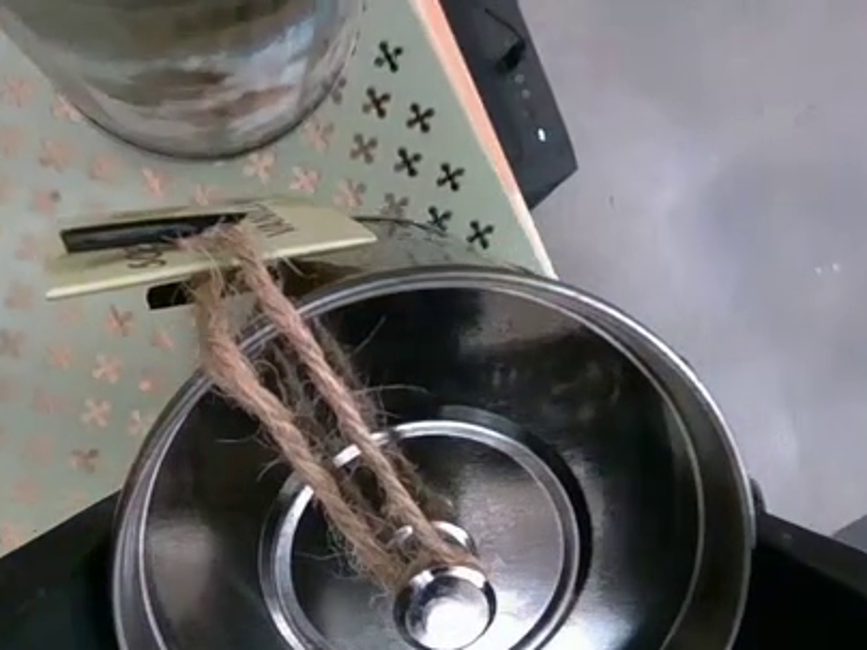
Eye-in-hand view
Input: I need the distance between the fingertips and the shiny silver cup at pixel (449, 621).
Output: 3.2 centimetres, roughly.
